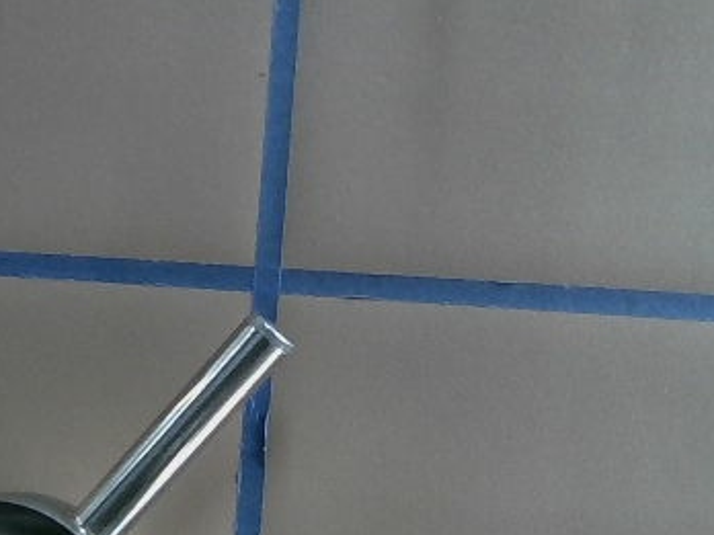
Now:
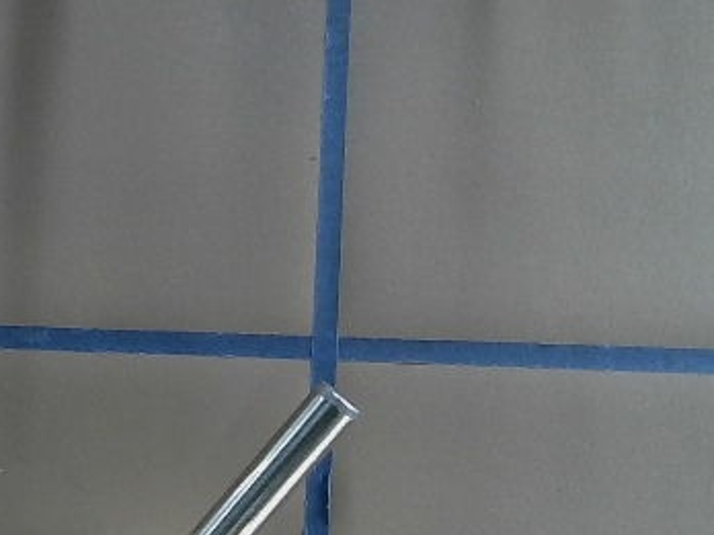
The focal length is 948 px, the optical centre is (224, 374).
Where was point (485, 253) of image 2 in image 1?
[441, 182]
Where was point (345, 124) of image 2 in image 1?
[297, 38]
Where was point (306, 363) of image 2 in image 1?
[246, 296]
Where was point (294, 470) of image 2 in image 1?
[221, 406]
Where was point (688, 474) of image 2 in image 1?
[645, 424]
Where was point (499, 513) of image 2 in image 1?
[445, 460]
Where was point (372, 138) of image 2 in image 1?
[325, 54]
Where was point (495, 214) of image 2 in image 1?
[454, 140]
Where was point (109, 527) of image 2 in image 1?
[33, 464]
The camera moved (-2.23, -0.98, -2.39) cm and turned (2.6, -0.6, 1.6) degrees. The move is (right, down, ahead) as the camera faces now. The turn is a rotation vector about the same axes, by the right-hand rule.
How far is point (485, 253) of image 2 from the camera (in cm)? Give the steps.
Same point in image 1: (441, 182)
Lens distortion: small
Without the rotation = (441, 182) rotated by (-2.6, 0.6, -1.6) degrees = (445, 220)
Shift in x = 445 - 485 = -40 px
Pixels from centre = 445 - 224 = 221 px
Depth = (focal length * move right - pixels from centre * move ahead) / shift = (948 * (-2.23) - 221 * (-2.39)) / (-40) = (-2114.04 - (-528.19)) / (-40) = -1585.85 / (-40) = 39.6 cm
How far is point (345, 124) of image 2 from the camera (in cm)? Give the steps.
Same point in image 1: (297, 38)
Lens distortion: small
Without the rotation = (297, 38) rotated by (-2.6, 0.6, -1.6) degrees = (297, 83)
Shift in x = 297 - 345 = -48 px
Pixels from centre = 297 - 224 = 73 px
Depth = (focal length * move right - pixels from centre * move ahead) / shift = (948 * (-2.23) - 73 * (-2.39)) / (-48) = (-2114.04 - (-174.47)) / (-48) = -1939.57 / (-48) = 40.4 cm
